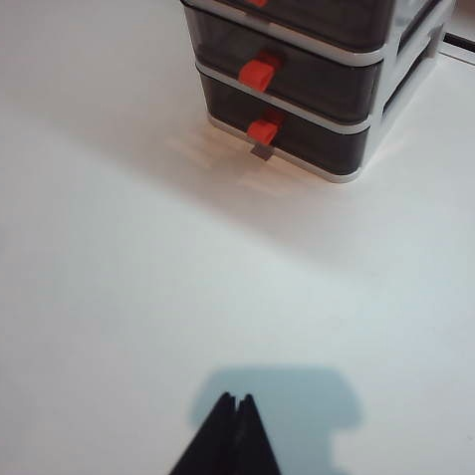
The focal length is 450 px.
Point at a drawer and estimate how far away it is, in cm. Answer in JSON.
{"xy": [337, 153], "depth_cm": 30.0}
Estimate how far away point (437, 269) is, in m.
0.287
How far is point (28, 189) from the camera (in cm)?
32.2
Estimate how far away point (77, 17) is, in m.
0.424
